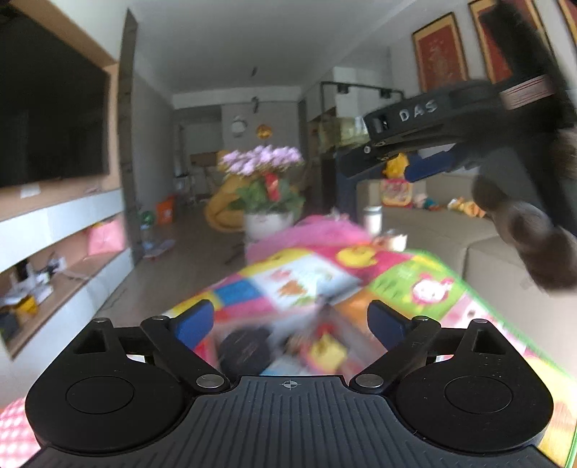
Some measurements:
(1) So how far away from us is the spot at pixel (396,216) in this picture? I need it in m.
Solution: 1.762 m
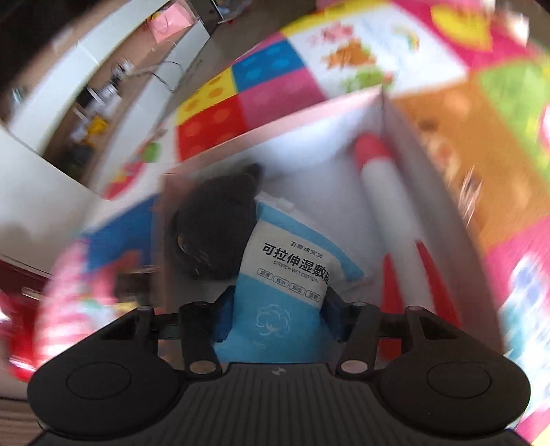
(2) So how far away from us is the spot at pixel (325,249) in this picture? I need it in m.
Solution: 0.129 m
